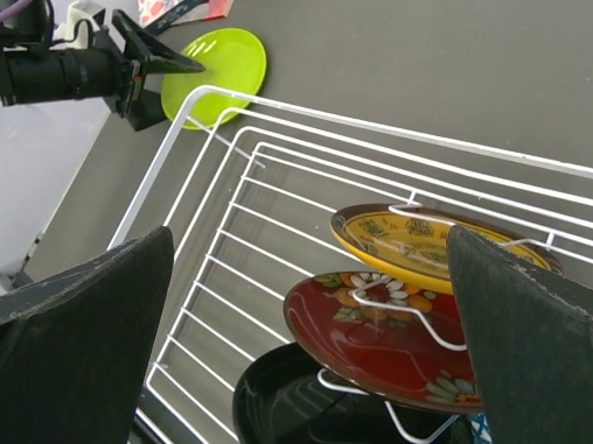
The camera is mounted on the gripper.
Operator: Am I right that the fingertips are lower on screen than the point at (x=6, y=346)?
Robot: No.
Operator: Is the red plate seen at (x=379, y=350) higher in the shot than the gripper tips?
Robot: No.
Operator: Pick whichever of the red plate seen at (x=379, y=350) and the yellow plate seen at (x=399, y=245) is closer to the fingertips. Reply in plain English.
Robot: If you compare the red plate seen at (x=379, y=350) and the yellow plate seen at (x=399, y=245), the one nearest the gripper jaws is the red plate.
